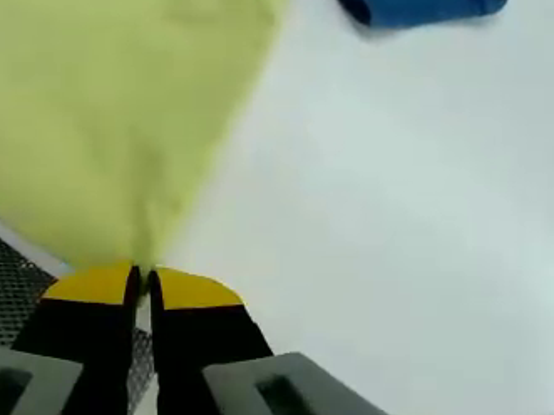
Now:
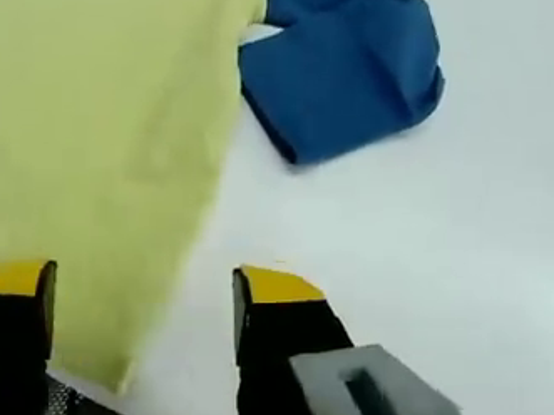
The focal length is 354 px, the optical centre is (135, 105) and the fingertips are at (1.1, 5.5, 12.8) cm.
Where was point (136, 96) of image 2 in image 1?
out of view
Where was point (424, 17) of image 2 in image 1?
out of view
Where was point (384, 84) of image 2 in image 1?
out of view
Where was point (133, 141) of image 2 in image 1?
out of view
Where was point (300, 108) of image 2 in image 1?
out of view
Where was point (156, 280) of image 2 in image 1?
[205, 128]
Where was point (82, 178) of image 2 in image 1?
[107, 22]
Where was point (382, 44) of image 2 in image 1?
out of view
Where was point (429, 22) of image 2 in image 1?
out of view
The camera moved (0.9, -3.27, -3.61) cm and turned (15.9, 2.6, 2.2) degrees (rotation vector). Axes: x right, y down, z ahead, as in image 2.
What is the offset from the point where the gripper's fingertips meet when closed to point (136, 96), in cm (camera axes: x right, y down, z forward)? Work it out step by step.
Same point in image 1: out of view, so can't triangulate
Estimated depth ≈ 20.8 cm
Right of the camera = (x - centre x) · depth / focal length = (136 - 135) · 20.8 / 354 = 0.1 cm
Down from the camera = (y - centre y) · depth / focal length = (96 - 105) · 20.8 / 354 = -0.5 cm
Offset = (right, down, depth) - fingertips = (0.1, -0.5, 20.8) - (1.1, 5.5, 12.8) = (-1.0, -6.0, 8.0) cm
Would closing now pinch that exact spot? no
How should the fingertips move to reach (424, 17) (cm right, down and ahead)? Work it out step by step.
Same point in image 1: out of view, so can't triangulate
Estimated depth ≈ 18.9 cm
Right of the camera ≈ 21.2 cm
Down from the camera ≈ -6.5 cm
Offset = (right, down, depth) - fingertips = (21.2, -6.5, 18.9) - (1.1, 5.5, 12.8) = (20.1, -12.0, 6.1) cm
Would closing now pinch that exact spot? no
